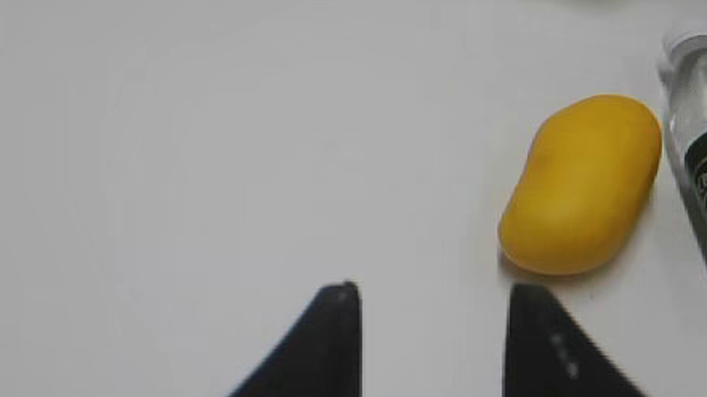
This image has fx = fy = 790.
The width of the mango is 0.061 m.
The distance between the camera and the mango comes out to 0.378 m.
